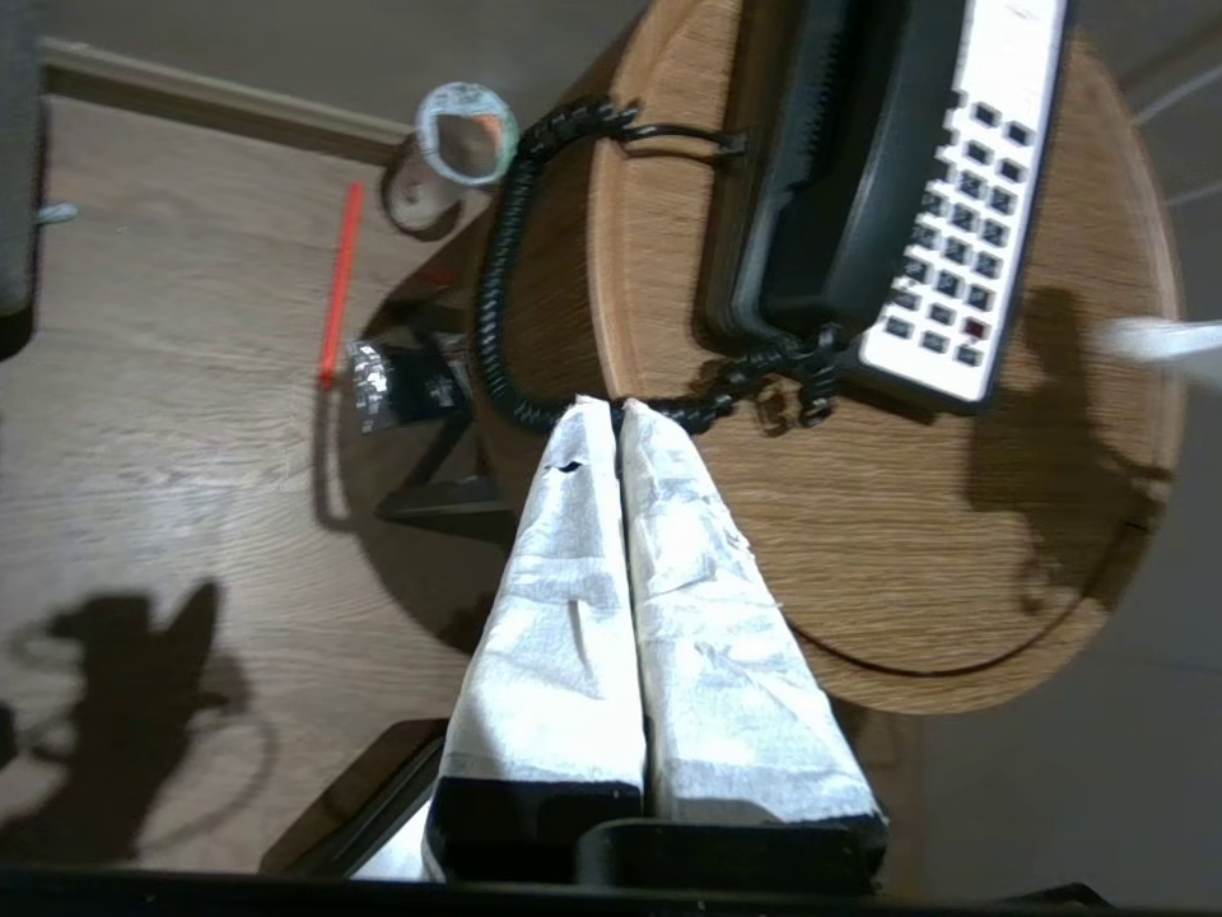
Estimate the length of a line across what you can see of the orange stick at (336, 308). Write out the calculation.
Real size ~ 23.6 cm
Endpoints: (325, 390), (355, 181)
Size in the image = sqrt((355 - 325)**2 + (390 - 181)**2) = 211 px
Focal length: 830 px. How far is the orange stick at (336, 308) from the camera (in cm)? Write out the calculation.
Distance from the camera = focal length * real size / size in the image = 830 * 23.6 / 211 = 92.8 cm
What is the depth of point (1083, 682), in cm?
98.1
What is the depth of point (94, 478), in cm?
78.6
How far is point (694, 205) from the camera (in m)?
0.35
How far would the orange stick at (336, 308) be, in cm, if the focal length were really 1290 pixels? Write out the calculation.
Distance from the camera = focal length * real size / size in the image = 1290 * 23.6 / 211 = 144.3 cm
